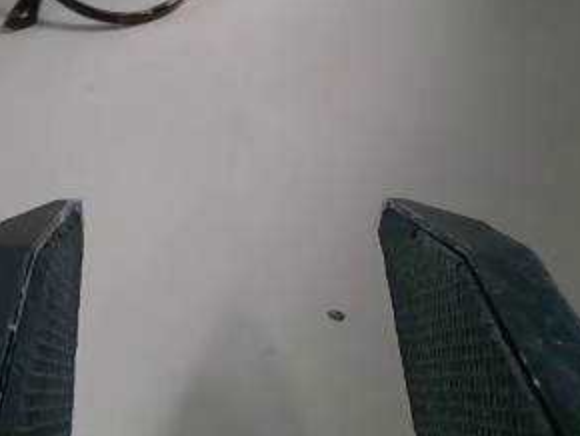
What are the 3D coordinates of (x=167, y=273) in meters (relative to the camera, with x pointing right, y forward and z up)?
(-0.022, 0.138, -0.010)

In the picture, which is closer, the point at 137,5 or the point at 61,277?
the point at 61,277

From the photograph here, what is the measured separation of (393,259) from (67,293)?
0.149ft

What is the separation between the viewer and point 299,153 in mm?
160

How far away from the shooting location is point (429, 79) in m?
0.179

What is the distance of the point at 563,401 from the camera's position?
68mm

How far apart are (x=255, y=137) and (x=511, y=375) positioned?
0.098m

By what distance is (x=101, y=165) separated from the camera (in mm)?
152

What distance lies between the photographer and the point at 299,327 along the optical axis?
0.441 ft

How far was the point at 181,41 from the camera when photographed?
17.8 centimetres

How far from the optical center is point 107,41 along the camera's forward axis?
0.575 ft

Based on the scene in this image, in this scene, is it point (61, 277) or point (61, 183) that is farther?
point (61, 183)

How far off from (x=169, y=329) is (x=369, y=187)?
0.163 ft

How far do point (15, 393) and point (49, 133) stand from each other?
3.92 inches

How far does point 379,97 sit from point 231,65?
0.108 ft

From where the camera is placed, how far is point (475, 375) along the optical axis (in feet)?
0.258

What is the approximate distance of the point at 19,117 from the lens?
0.516 ft

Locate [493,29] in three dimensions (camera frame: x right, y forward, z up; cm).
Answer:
(4.7, 19.3, 4.5)

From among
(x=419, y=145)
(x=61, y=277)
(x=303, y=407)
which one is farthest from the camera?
(x=419, y=145)

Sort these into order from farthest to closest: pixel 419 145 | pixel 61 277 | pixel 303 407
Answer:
pixel 419 145 > pixel 303 407 > pixel 61 277

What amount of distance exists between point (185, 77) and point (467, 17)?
72 millimetres

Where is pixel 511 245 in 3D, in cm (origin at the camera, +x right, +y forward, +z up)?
(2.2, 8.6, -0.3)

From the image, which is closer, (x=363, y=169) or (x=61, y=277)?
(x=61, y=277)
